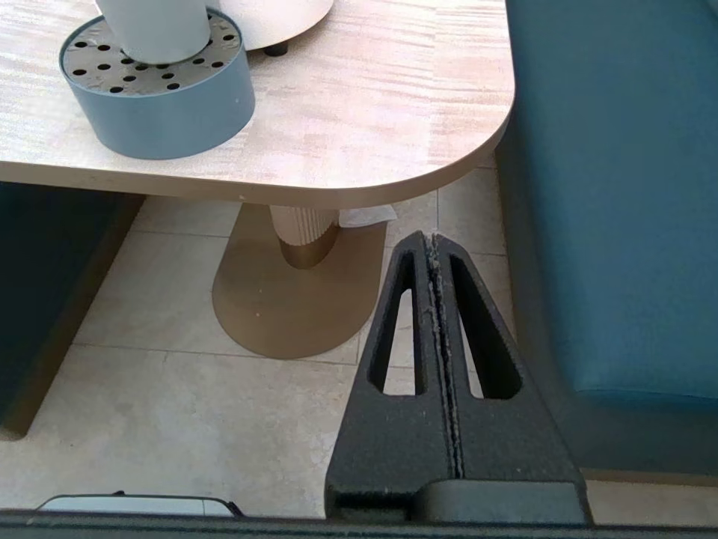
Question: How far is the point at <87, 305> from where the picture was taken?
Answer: 109.0 cm

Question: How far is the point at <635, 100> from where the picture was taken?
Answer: 86.4 cm

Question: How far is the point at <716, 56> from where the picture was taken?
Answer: 94.8 cm

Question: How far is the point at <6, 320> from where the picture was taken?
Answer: 84.4 cm

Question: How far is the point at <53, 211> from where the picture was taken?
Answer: 93.2 cm

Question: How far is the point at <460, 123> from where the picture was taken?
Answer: 35.9 cm

